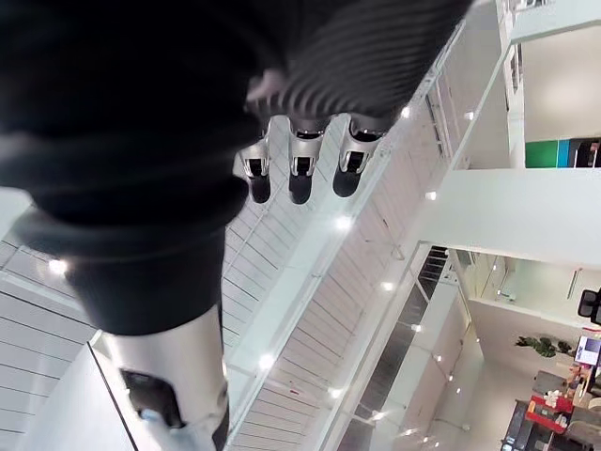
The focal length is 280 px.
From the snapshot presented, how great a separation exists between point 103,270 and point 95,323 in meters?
0.012

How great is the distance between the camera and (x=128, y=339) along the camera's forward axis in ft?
0.212

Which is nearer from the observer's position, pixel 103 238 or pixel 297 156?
pixel 103 238

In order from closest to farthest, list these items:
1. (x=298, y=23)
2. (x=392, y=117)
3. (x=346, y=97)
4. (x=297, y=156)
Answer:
(x=298, y=23) → (x=346, y=97) → (x=392, y=117) → (x=297, y=156)

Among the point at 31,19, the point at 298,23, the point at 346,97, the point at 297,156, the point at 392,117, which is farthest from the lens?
the point at 297,156

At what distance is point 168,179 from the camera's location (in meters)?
0.049

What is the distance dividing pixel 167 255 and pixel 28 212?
2.6 centimetres

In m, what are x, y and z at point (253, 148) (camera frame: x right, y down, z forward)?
(-0.021, -0.046, 0.149)

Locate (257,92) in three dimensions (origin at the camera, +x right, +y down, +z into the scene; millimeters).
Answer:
(-8, -33, 65)

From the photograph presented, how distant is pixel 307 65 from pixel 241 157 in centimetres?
9.4

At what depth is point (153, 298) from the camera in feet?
0.197

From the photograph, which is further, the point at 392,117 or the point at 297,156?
the point at 297,156

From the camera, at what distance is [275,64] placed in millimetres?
60

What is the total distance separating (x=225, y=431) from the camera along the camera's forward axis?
8.8 centimetres

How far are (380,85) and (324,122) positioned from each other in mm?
63

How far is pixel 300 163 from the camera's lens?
0.176 meters

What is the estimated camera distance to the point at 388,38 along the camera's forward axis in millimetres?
64

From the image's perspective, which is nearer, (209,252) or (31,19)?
(31,19)

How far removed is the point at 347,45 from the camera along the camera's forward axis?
63 millimetres

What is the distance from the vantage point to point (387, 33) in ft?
0.205

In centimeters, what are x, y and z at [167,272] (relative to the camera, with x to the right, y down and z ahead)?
(-2.6, 0.7, 5.8)

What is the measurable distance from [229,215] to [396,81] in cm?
5.7
